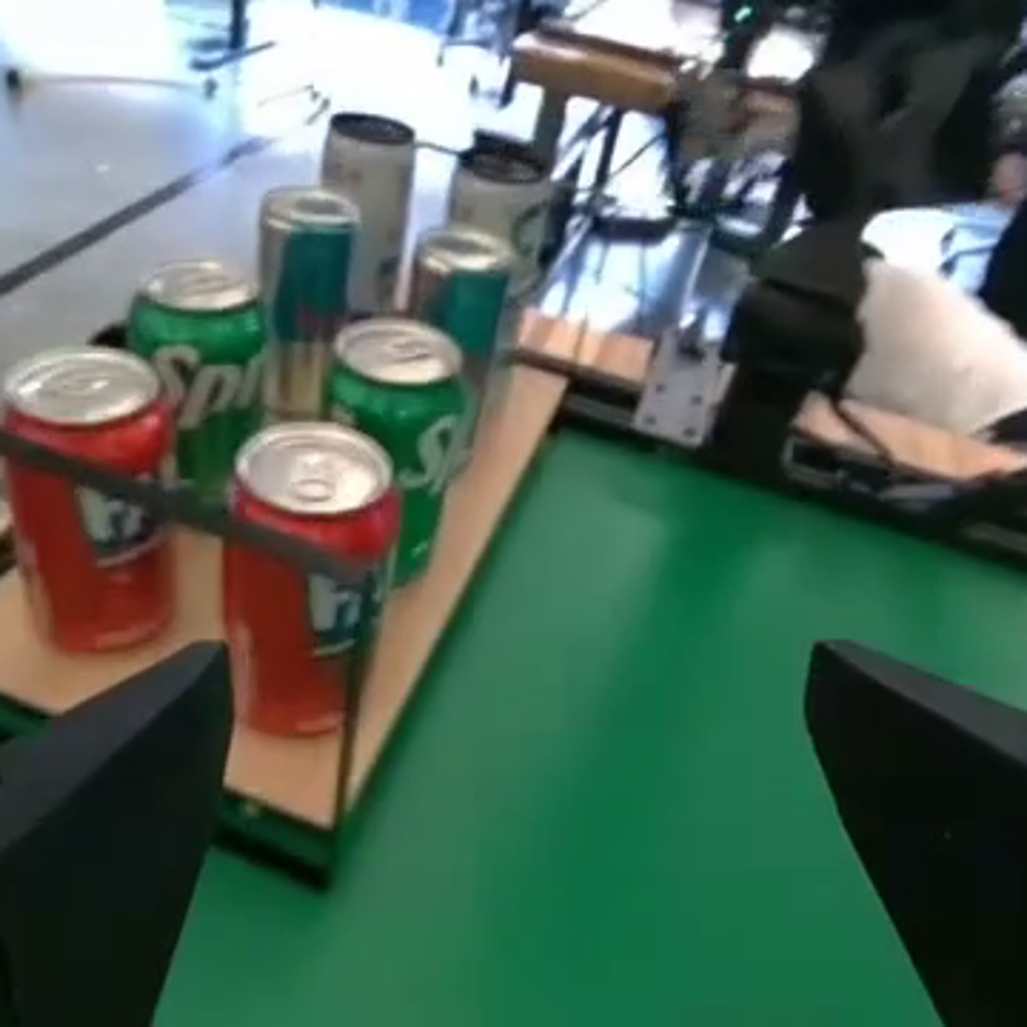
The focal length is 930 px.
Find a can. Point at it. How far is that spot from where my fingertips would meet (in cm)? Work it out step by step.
Where the fingertips would meet: at (522, 683), depth ≈ 11.0 cm
Can: at (318, 483), depth ≈ 33.4 cm
Ahead = object depth − fingertip depth = 33.4 − 11.0 = 22.4 cm
Right of the fingertips ≈ -5.3 cm
Down from the fingertips ≈ -3.3 cm
Distance = √(ahead² + right² + down²) = √(22.4² + (-5.3)² + (-3.3)²) = 23.3 cm
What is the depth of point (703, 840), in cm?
44.7
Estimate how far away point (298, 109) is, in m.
4.30
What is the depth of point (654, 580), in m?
0.60
